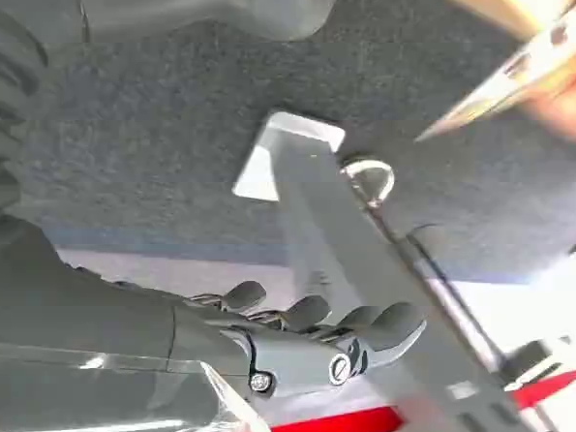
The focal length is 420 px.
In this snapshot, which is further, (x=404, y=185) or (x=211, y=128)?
(x=404, y=185)

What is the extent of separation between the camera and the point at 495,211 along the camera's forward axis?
217.1 cm

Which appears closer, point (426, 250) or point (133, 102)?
point (133, 102)

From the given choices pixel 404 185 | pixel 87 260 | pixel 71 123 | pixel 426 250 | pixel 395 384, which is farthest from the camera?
pixel 426 250

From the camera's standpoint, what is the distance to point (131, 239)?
4.482ft

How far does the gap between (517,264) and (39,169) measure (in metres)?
2.830

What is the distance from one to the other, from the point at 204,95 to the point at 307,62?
296mm

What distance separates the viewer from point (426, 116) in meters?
1.476

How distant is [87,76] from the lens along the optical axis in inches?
38.28

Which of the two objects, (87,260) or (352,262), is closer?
(352,262)

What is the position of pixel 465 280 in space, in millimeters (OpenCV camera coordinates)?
(1134, 412, 2644)

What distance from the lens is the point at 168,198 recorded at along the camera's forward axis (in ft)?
4.281

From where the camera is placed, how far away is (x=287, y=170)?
1171 mm

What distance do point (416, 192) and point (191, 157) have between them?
99.8 centimetres

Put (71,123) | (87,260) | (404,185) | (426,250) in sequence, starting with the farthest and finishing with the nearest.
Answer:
(426,250)
(404,185)
(87,260)
(71,123)

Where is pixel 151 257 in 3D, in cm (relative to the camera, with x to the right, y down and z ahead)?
(-46.9, 14.2, 145.2)

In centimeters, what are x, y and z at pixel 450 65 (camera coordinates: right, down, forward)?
(53.1, -49.2, 134.9)

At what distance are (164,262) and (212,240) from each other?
18.7 centimetres

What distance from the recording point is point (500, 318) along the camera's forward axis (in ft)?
11.285

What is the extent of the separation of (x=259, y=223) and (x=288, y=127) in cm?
42.5

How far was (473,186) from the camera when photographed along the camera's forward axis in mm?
1911

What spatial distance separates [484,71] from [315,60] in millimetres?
663

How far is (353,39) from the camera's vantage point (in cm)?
115.5
